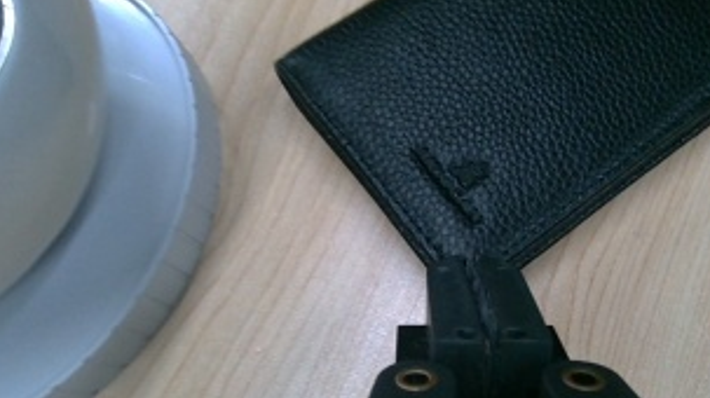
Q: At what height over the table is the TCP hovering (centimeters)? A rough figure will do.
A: Roughly 3 cm
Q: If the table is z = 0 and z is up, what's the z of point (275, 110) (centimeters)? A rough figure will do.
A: Roughly 0 cm
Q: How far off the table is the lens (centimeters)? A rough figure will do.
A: Roughly 14 cm
